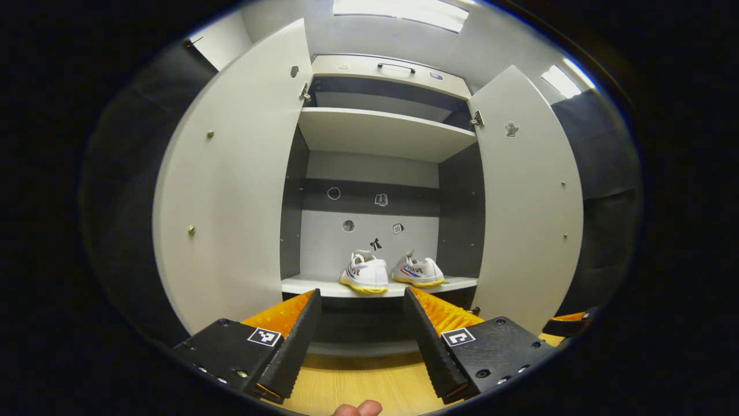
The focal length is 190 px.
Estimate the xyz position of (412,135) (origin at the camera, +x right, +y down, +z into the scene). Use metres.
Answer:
(0.123, -0.236, 0.460)

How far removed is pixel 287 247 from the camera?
41.4 cm

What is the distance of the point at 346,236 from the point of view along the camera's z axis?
58.9 cm

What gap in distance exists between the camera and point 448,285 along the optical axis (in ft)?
1.167

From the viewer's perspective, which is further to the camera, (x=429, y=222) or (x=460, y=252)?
(x=429, y=222)

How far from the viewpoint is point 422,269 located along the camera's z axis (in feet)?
1.117

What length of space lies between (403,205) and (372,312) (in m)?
0.426

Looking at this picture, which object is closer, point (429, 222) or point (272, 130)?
point (272, 130)

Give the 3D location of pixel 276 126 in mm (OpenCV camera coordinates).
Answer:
(-150, -158, 249)

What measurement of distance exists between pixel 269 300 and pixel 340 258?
13.79 inches

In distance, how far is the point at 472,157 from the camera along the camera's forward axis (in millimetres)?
444

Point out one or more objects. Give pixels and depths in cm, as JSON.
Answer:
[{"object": "shoe cabinet", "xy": [386, 134], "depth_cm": 46.6}]

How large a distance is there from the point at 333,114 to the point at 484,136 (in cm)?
39.1

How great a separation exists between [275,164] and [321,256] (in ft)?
1.310

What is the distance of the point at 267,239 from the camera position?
25.9cm

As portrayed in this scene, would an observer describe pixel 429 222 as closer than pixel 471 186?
No

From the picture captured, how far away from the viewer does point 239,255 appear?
0.572 ft

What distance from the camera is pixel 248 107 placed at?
0.492 feet
